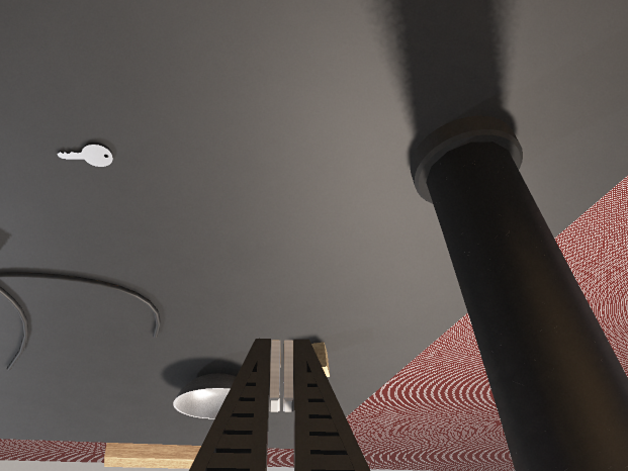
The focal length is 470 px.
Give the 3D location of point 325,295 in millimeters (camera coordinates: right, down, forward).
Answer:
(13, 74, 589)

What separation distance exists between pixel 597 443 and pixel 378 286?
35.8cm

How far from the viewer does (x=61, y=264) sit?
494 millimetres

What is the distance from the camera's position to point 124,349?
25.89 inches

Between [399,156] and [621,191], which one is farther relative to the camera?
[621,191]

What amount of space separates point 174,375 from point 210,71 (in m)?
0.548

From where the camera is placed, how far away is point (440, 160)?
39.7 centimetres

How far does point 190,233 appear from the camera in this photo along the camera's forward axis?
1.557ft

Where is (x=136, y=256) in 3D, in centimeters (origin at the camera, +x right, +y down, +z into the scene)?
(-19.0, 2.2, 49.5)

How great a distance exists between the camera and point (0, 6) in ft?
0.940

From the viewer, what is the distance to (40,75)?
1.066 feet

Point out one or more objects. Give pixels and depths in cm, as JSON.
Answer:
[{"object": "key", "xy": [91, 155], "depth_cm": 38.1}, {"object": "bowl", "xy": [204, 398], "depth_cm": 78.9}]

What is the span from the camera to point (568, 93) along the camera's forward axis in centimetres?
38.4

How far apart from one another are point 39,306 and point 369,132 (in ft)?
1.458

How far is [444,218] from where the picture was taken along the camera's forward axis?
1.237 feet

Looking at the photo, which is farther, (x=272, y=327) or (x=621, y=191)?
(x=621, y=191)

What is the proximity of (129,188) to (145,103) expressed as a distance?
0.314 feet

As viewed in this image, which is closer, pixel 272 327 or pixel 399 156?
pixel 399 156
